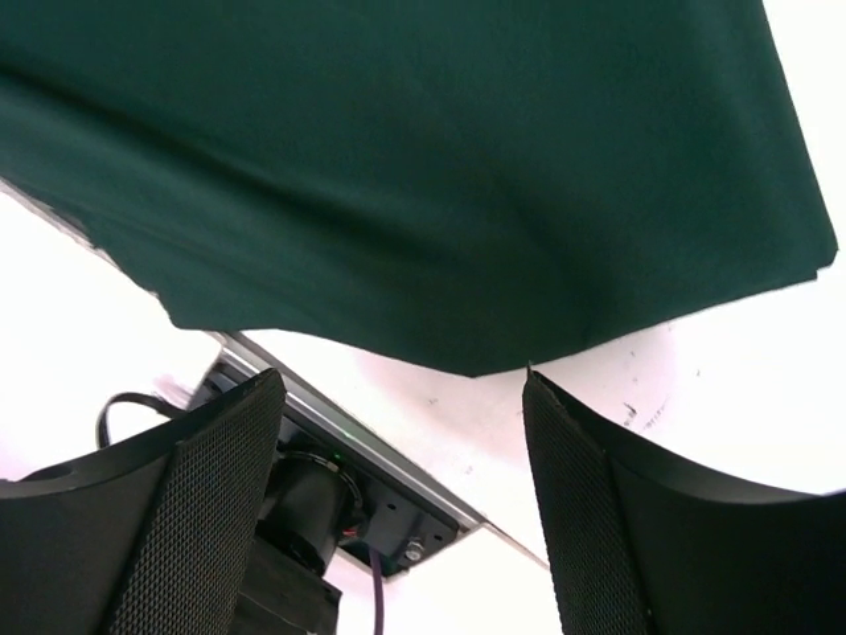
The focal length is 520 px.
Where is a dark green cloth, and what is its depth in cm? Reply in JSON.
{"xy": [386, 177], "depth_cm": 21.7}
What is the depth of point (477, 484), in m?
0.325
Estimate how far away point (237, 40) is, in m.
0.204
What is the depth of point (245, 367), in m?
0.321
